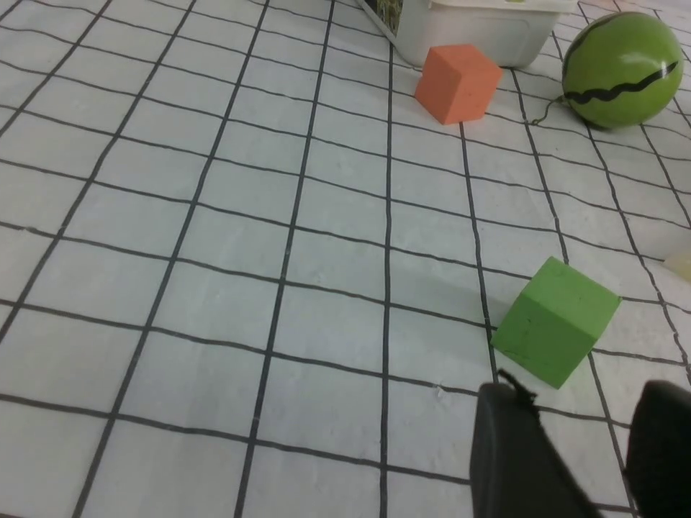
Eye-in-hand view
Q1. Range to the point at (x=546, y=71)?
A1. 0.514 meters.

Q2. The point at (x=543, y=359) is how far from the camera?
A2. 0.272 meters.

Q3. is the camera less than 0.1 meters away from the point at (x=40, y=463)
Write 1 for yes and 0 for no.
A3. 0

